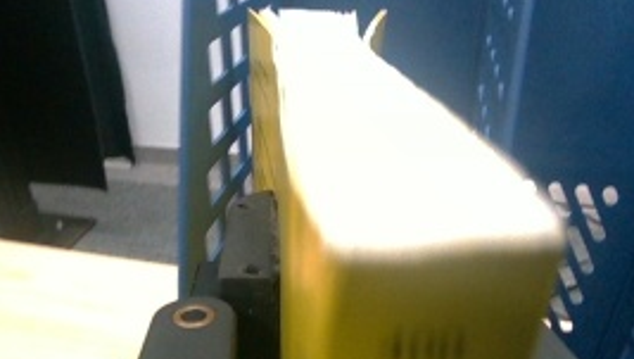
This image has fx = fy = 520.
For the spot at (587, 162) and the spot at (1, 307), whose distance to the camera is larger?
the spot at (1, 307)
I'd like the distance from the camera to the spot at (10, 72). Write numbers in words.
one hundred twenty-seven centimetres
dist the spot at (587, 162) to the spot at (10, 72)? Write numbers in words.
one hundred forty centimetres
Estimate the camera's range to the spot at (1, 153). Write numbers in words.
one hundred thirty-four centimetres
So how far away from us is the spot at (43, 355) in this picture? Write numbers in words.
thirty-two centimetres
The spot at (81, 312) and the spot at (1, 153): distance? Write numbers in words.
one hundred twenty-two centimetres
